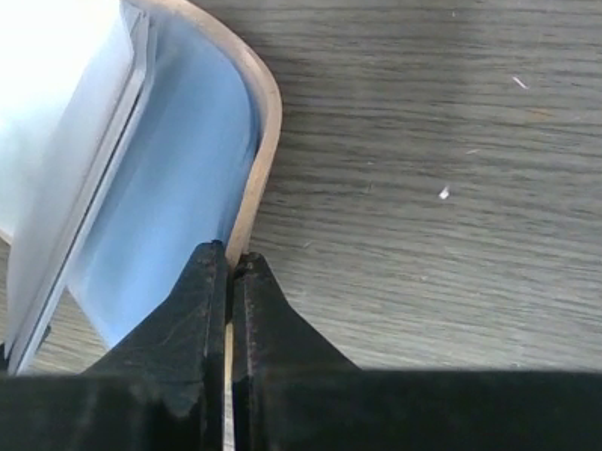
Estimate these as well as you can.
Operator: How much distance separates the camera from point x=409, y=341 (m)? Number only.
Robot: 0.192
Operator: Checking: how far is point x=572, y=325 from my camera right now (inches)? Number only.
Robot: 6.8
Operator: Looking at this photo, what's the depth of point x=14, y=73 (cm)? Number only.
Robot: 18.7
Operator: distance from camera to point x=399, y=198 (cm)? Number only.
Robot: 17.5
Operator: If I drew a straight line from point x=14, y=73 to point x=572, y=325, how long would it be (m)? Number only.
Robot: 0.170
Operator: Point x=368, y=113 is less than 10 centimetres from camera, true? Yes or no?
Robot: No.
